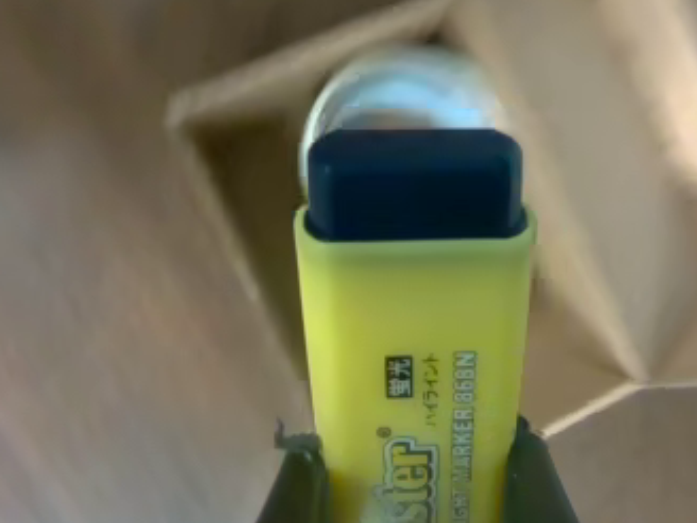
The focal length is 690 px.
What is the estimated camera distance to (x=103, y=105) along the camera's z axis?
1.219ft

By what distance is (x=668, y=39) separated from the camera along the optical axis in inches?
13.80

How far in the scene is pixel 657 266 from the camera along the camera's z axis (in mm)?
325

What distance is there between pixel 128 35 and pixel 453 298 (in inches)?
13.55

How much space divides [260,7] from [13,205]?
0.540ft

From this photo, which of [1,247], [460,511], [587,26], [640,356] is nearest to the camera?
[460,511]

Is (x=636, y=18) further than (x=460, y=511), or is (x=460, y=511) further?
(x=636, y=18)

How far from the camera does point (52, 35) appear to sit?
36.9cm

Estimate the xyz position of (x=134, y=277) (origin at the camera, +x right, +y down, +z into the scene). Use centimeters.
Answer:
(-11.1, 0.8, 37.8)

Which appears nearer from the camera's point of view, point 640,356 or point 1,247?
point 640,356

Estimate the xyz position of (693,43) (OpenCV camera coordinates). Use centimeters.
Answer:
(18.4, -11.6, 34.2)

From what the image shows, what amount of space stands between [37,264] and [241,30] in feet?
0.53

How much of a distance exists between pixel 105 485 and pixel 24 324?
9.4 cm

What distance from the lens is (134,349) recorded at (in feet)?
1.25

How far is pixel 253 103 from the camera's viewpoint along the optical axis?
33.4 cm

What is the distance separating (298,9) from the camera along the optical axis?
37.2cm

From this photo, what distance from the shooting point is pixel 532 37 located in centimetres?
30.5

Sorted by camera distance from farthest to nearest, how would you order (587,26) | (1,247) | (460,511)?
(1,247), (587,26), (460,511)

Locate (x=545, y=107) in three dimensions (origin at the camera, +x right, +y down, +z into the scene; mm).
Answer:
(87, -68, 294)

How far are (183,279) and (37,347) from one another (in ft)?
0.27

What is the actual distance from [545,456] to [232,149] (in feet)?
1.03

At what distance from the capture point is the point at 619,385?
296 millimetres
